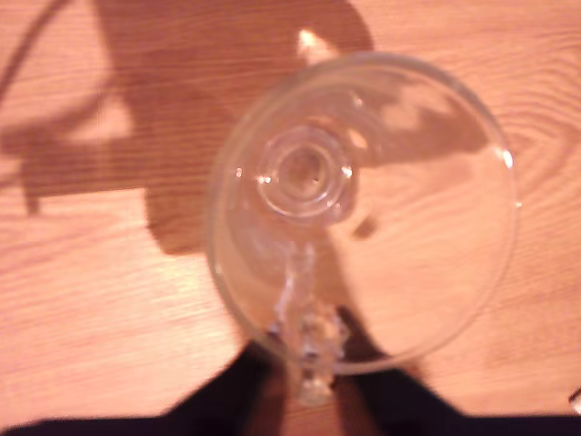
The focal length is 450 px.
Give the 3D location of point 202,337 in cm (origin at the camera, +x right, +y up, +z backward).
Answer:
(-4.1, -5.6, -20.6)

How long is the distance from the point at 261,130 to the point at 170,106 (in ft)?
0.124

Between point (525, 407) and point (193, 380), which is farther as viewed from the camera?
point (525, 407)

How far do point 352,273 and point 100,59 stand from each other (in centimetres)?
13.8

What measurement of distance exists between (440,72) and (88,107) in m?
0.146

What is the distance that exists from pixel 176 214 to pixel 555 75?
17.8cm

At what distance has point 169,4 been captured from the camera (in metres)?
0.178

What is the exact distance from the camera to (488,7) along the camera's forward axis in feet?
0.626

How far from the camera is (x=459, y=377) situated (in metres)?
0.226

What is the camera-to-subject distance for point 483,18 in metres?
0.192

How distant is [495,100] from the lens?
0.653 feet

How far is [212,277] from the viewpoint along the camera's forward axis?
0.201m

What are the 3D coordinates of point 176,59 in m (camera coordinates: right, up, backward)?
(-0.045, 0.063, -0.182)

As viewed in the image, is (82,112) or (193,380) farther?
(193,380)

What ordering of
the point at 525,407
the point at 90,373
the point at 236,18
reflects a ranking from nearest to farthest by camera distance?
1. the point at 236,18
2. the point at 90,373
3. the point at 525,407

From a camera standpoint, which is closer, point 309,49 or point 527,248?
point 309,49

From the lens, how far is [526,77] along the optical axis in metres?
0.199

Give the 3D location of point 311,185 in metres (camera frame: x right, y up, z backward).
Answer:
(0.009, 0.014, -0.193)

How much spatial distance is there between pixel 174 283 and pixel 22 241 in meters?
0.064

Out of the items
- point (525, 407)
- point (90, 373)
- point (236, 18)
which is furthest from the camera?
point (525, 407)

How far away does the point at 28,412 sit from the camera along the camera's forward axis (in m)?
0.203

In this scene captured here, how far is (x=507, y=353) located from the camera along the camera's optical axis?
0.742ft

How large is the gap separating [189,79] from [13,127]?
2.80 inches
